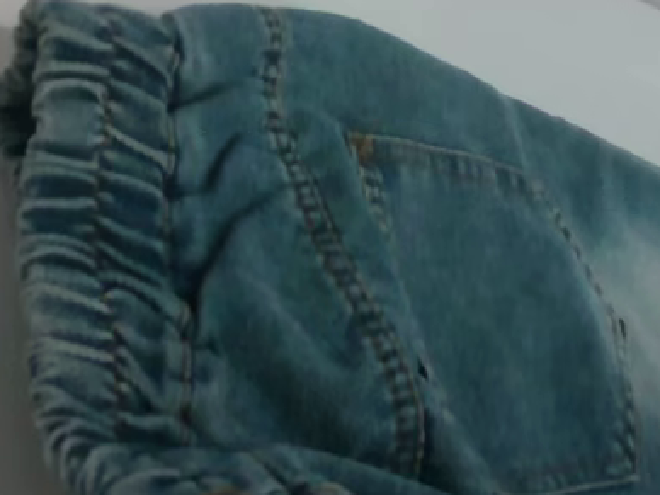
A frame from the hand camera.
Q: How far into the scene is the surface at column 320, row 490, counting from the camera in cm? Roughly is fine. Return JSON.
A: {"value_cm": 23}
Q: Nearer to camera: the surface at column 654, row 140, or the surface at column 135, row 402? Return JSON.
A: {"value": "surface at column 135, row 402"}
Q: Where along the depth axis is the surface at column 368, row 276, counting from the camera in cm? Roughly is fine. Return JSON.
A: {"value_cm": 30}
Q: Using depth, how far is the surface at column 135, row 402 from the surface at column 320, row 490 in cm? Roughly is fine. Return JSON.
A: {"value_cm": 5}
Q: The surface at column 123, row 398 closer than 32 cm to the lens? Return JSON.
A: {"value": true}
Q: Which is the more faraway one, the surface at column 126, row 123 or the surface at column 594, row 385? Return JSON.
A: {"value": "surface at column 594, row 385"}
